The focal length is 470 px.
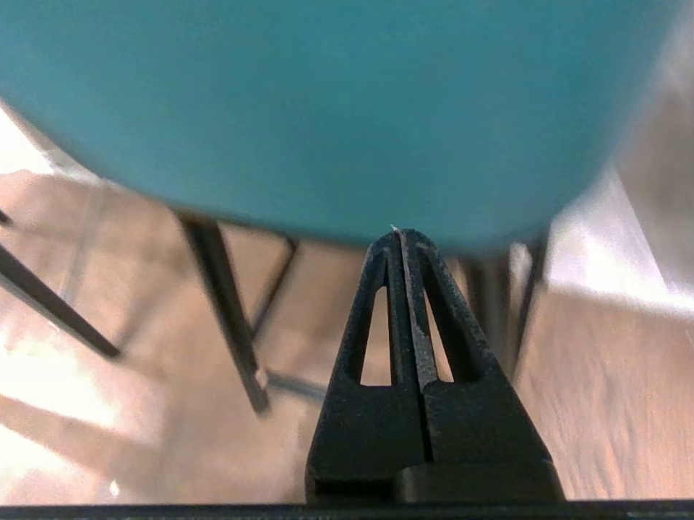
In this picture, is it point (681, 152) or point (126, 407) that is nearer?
point (126, 407)

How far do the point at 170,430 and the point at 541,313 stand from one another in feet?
2.22

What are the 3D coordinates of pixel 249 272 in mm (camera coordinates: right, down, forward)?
(-204, 27, 983)

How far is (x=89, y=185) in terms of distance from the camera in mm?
1247

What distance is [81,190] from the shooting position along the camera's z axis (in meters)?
1.24

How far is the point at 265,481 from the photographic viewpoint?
2.394ft

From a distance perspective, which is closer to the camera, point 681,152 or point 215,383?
point 215,383

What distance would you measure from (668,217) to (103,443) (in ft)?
3.72

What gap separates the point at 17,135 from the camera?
1.43m

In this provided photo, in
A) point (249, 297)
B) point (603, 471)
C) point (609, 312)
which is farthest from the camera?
point (249, 297)

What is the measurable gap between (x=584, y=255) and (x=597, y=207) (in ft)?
0.39

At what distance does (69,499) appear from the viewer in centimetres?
77.4

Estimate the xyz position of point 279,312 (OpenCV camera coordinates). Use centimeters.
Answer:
(-13.1, 10.2, 91.3)

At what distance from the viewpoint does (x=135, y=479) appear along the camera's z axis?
2.527ft

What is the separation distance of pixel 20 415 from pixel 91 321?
0.672 ft

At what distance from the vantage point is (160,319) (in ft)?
3.11

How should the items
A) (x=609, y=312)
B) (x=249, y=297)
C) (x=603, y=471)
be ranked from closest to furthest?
(x=603, y=471) < (x=609, y=312) < (x=249, y=297)

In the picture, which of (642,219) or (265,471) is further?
(642,219)

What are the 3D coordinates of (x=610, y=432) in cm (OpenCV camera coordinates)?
(39.8, 26.1, 68.6)

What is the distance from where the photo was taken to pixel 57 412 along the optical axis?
0.87m

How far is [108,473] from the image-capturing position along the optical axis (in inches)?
30.85

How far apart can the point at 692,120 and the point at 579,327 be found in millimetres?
648

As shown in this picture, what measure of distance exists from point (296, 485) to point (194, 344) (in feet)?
1.11
